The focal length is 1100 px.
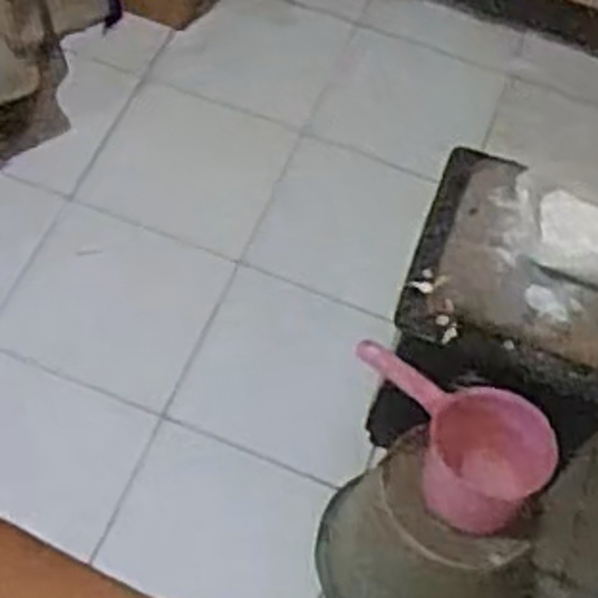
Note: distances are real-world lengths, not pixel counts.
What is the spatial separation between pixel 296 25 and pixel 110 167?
43.1 centimetres

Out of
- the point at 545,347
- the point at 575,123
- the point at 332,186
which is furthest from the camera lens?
the point at 575,123

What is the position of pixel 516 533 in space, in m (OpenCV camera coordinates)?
(0.243, 0.263, 1.262)

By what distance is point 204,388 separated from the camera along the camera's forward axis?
5.189 feet

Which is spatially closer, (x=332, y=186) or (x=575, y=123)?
(x=332, y=186)

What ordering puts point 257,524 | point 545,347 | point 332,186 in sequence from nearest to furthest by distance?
point 545,347 → point 257,524 → point 332,186

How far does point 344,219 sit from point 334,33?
1.213ft

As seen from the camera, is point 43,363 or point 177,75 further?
point 177,75

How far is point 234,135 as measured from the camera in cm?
179.2

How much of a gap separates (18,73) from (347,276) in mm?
575

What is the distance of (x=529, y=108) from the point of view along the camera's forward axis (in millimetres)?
1943

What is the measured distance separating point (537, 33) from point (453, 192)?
0.719 metres

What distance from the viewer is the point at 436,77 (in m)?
1.897

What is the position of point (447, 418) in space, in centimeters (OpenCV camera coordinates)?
(17.2, 13.9, 130.1)

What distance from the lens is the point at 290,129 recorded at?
5.934 feet

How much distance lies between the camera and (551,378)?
128.1 cm

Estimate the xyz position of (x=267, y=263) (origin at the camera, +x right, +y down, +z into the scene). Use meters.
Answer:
(-0.048, -0.054, 1.677)

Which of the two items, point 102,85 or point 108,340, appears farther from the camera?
point 102,85

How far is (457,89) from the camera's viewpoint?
188.9cm

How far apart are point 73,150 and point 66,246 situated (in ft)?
0.575

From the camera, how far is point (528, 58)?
1974 millimetres

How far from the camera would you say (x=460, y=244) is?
1.315 m

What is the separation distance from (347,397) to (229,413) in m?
0.171
